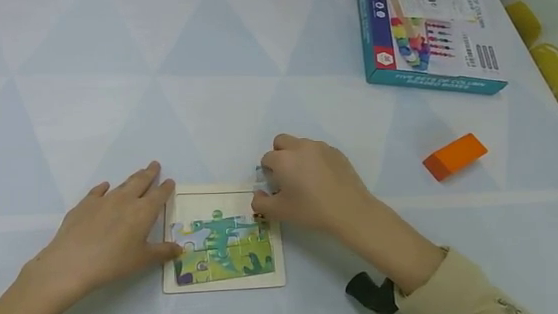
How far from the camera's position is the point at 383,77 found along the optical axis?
21.89 inches

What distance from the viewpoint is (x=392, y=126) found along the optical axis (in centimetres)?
55.2

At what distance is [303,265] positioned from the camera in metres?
0.459

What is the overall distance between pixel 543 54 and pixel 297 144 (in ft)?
1.336

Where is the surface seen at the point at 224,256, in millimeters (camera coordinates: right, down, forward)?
(-51, 101, 451)

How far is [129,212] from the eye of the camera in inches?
14.71

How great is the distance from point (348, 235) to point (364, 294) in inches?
3.33

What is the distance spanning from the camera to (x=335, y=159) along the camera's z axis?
0.404 m

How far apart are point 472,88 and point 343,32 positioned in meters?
0.176

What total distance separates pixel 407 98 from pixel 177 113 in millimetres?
275

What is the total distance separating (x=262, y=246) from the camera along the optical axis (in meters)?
0.460

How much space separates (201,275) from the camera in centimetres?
43.7

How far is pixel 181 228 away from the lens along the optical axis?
45.1cm

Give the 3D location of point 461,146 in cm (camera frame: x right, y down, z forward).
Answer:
(19.9, -1.5, 52.4)

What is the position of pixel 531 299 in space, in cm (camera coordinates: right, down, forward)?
(24.2, 14.9, 48.5)

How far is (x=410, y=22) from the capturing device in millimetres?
581
